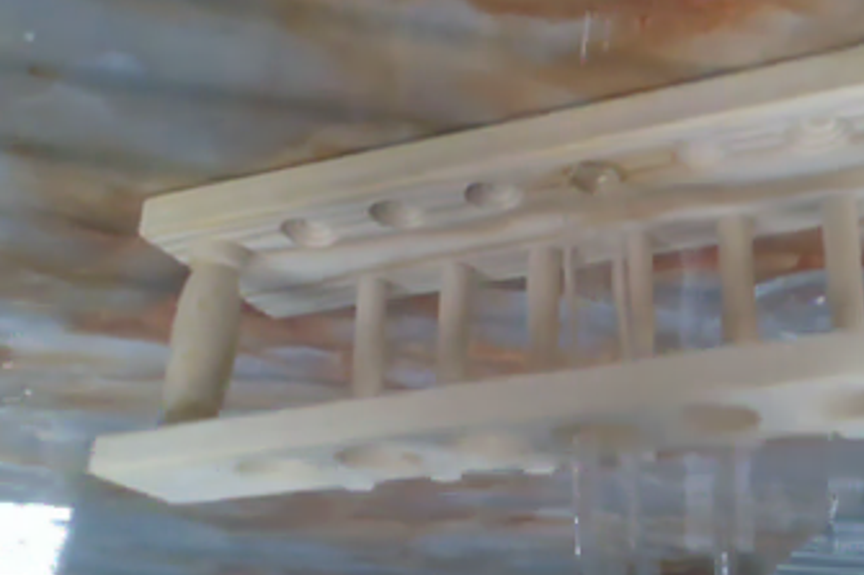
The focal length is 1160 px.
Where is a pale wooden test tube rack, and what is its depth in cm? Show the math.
Location: (862, 132)
Edges: (531, 118), (580, 447)
Size in pixels = sqrt((580 - 531)^2 + (447 - 118)^2) = 333 px
Real size ≈ 8.5 cm
Depth = focal length * real size / size in pixels = 1160 * 8.5 / 333 = 29.6 cm
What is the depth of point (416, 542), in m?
0.721
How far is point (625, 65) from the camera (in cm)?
27.7
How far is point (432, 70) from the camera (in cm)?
27.9
